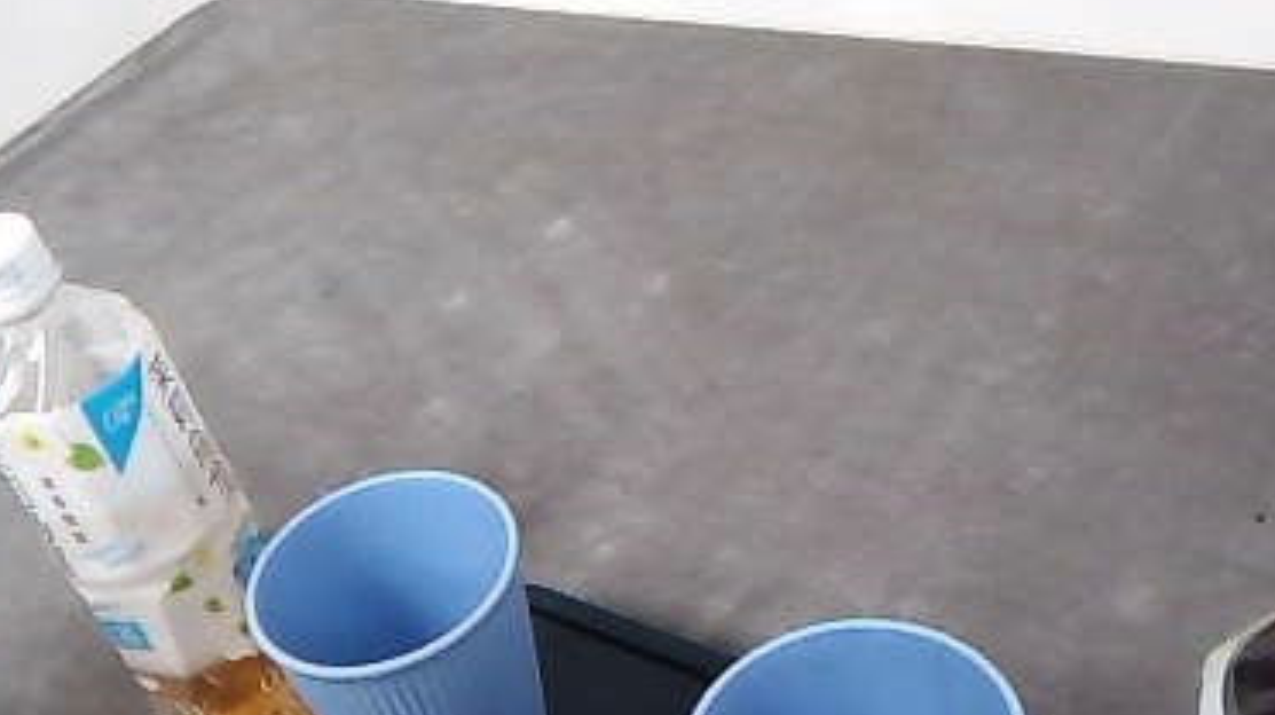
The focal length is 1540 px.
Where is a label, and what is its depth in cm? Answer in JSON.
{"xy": [122, 472], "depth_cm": 44.6}
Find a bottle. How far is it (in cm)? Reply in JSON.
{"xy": [73, 397], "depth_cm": 43.0}
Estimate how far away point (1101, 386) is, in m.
0.568
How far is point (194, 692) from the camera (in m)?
0.507
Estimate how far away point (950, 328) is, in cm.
61.1
